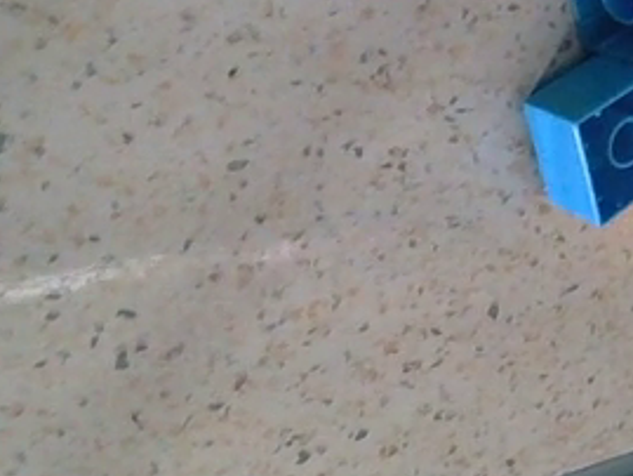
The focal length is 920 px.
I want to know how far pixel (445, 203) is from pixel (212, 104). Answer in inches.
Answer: I get 2.7 inches.
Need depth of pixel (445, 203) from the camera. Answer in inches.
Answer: Close to 8.9 inches.
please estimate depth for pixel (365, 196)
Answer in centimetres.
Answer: Roughly 21.4 centimetres.
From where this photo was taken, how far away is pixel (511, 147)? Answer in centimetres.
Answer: Pixel (511, 147) sits about 22.9 centimetres away.
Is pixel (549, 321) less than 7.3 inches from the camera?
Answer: No.
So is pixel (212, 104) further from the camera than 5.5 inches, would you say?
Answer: Yes.
